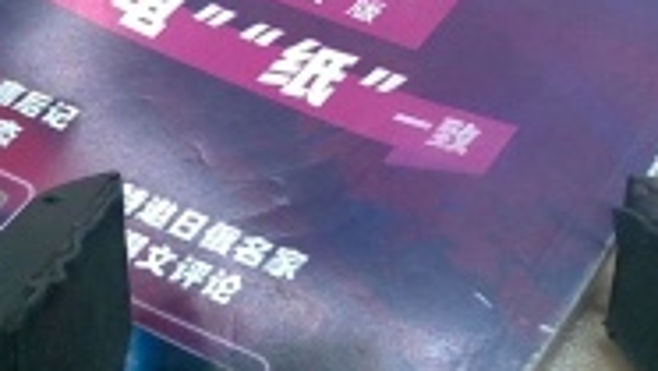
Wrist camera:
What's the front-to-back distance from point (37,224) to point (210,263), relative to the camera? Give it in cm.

2.9

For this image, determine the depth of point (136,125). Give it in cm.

12.1

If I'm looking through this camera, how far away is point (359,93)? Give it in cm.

12.0

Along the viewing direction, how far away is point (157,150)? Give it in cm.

11.8

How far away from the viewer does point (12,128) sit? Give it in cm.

12.2

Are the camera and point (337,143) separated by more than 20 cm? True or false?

false

